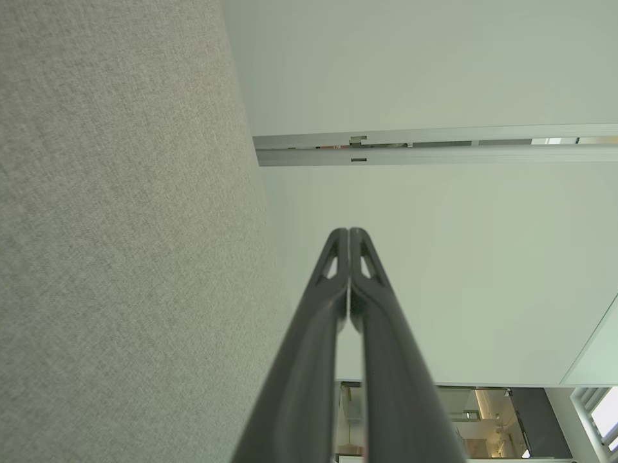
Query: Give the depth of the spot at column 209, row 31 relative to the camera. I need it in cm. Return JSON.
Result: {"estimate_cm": 28.7}
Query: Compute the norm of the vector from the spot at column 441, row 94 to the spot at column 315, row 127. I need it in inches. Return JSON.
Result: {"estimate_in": 9.7}
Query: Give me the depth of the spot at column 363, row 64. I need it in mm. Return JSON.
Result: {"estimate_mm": 537}
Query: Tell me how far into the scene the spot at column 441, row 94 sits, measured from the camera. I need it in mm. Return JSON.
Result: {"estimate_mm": 534}
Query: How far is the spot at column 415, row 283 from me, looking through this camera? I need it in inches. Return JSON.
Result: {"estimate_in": 33.0}
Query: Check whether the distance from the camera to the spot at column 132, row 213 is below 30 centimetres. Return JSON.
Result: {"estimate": true}
